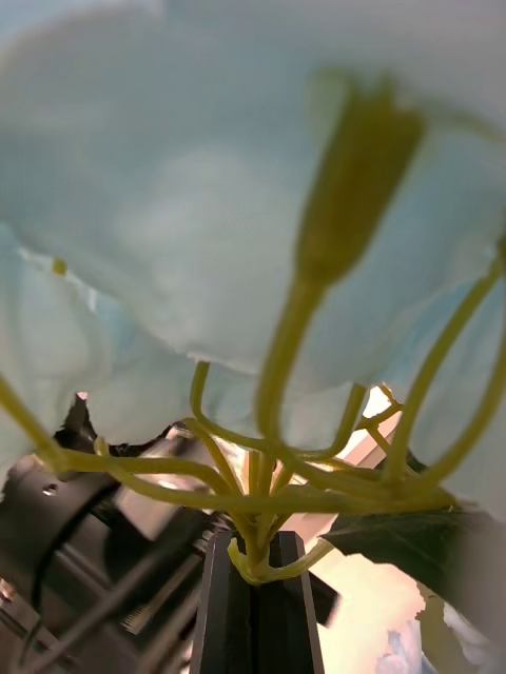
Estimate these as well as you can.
Could you estimate how far point 350,609 is from the camera? Reply in plain English. Answer: It's about 39.8 cm away.
What's the depth to point 331,634? Reply in plain English. Answer: 39.6 cm from the camera.
need distance point 350,609 to point 331,634
Reply in plain English. Answer: Approximately 3.0 cm.
